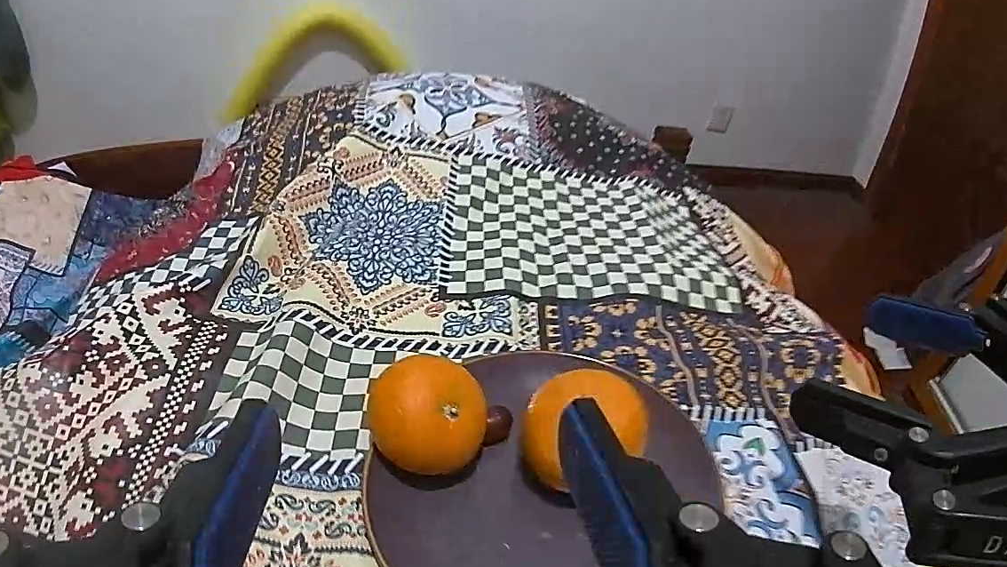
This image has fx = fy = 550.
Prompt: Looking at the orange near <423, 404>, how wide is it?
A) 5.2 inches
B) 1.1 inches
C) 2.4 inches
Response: C)

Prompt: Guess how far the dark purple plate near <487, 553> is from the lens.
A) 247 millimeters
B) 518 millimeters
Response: A)

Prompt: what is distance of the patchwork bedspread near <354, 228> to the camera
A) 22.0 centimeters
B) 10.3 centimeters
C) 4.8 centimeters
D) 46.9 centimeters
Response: D)

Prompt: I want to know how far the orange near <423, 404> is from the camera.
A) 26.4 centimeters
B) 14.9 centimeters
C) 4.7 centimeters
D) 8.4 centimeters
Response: A)

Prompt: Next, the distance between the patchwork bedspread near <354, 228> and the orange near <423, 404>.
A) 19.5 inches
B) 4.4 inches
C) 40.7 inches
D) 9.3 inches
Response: D)

